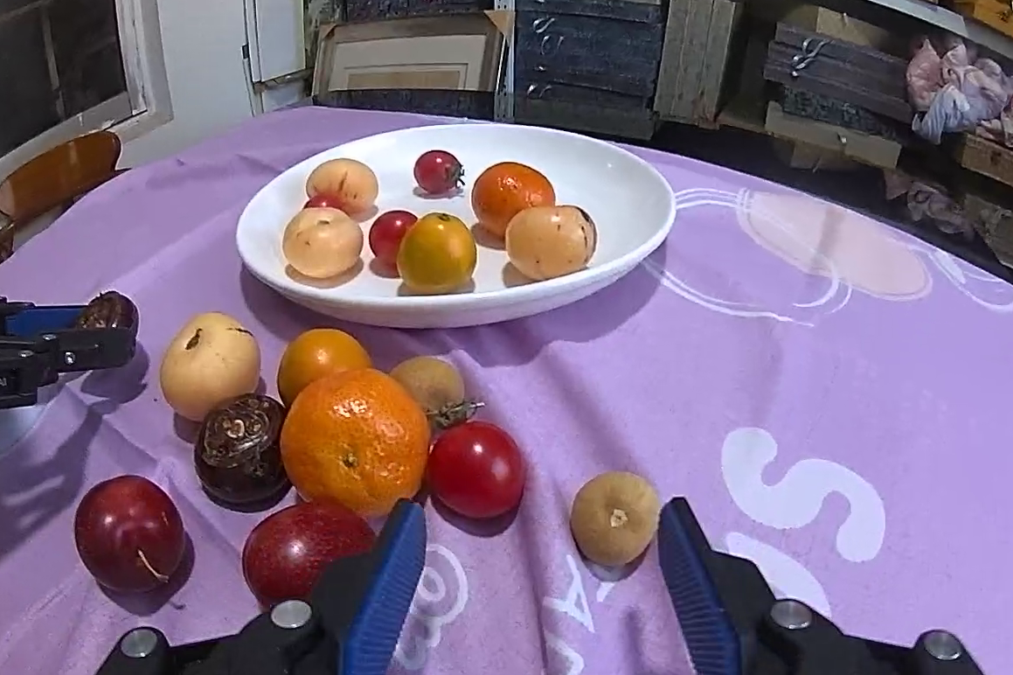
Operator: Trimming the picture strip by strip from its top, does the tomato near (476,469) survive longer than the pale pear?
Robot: Yes.
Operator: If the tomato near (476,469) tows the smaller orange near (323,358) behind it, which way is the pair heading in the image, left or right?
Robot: Right.
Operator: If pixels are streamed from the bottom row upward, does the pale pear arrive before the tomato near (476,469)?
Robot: No.
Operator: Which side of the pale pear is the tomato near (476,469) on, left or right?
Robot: Right.
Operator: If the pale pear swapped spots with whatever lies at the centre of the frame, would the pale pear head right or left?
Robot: Right.
